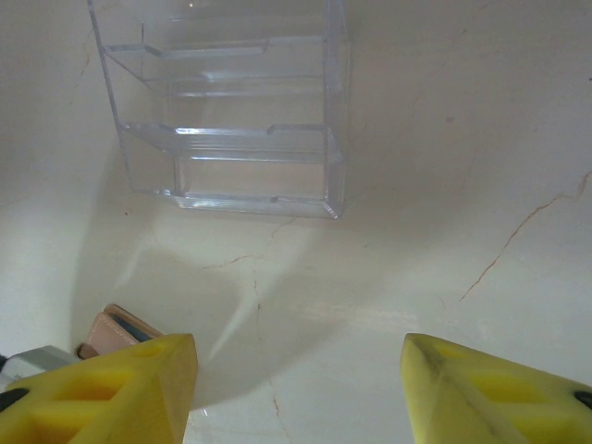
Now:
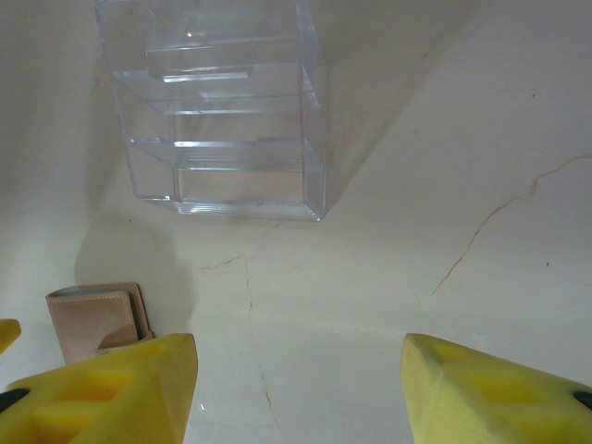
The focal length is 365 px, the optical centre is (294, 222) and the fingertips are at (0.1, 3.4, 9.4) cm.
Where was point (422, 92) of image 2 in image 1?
[459, 73]
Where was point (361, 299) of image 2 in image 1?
[380, 303]
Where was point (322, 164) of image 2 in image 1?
[342, 154]
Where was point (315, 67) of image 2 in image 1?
[339, 43]
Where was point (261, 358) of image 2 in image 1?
[269, 363]
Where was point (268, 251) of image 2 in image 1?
[279, 250]
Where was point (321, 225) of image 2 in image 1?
[339, 222]
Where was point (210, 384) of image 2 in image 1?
[214, 390]
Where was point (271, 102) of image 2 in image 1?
[288, 83]
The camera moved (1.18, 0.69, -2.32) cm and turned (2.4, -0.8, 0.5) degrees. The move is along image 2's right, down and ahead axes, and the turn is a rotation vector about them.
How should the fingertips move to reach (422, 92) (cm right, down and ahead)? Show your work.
Match in image 1: (459, 73)
Lens distortion: small
With the camera's turn undone = (459, 73) rotated by (-2.4, 0.8, -0.5) degrees = (461, 88)
Shift in x = 461 - 422 = 39 px
Pixels from centre = 461 - 294 = 167 px
Depth = (focal length * move right - pixels from centre * move ahead) / shift = (365 * 1.18 - 167 * (-2.32)) / 39 = (430.7 - (-387.44)) / 39 = 818.14 / 39 = 21.0 cm
Right of the camera = (x - centre x) * depth / focal length = (422 - 294) * 21.0 / 365 = 7.4 cm
Down from the camera = (y - centre y) * depth / focal length = (92 - 222) * 21.0 / 365 = -7.5 cm
Offset = (right, down, depth) - fingertips = (7.4, -7.5, 21.0) - (0.1, 3.4, 9.4) = (7.3, -10.9, 11.6) cm
Between the fingers? no
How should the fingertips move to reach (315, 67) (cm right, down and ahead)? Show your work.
Match in image 1: (339, 43)
Lens distortion: small
With the camera's turn undone = (339, 43) rotated by (-2.4, 0.8, -0.5) degrees = (342, 61)
Shift in x = 342 - 315 = 27 px
Pixels from centre = 342 - 294 = 48 px
Depth = (focal length * move right - pixels from centre * move ahead) / shift = (365 * 1.18 - 48 * (-2.32)) / 27 = (430.7 - (-111.36)) / 27 = 542.06 / 27 = 20.1 cm
Right of the camera = (x - centre x) * depth / focal length = (315 - 294) * 20.1 / 365 = 1.2 cm
Down from the camera = (y - centre y) * depth / focal length = (67 - 222) * 20.1 / 365 = -8.5 cm
Offset = (right, down, depth) - fingertips = (1.2, -8.5, 20.1) - (0.1, 3.4, 9.4) = (1.1, -11.9, 10.7) cm
Between the fingers? no
